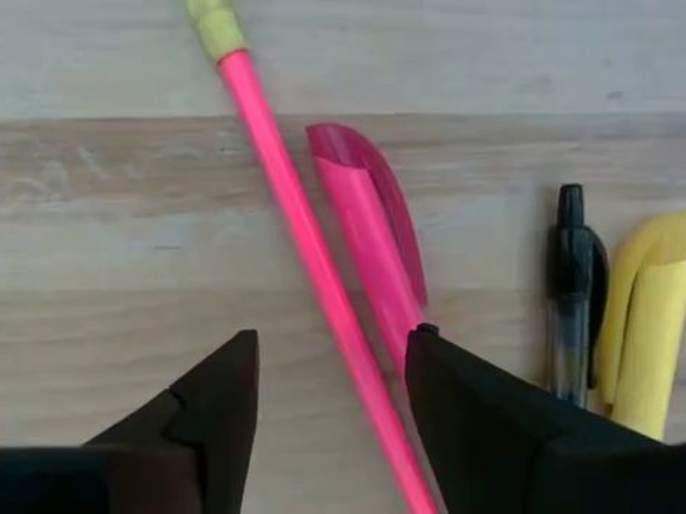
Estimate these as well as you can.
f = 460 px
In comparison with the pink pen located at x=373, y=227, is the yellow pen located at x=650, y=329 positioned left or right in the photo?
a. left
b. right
b
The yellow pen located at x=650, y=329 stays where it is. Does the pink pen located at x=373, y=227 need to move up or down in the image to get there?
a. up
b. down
b
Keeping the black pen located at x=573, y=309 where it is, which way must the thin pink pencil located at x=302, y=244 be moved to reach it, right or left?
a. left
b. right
b
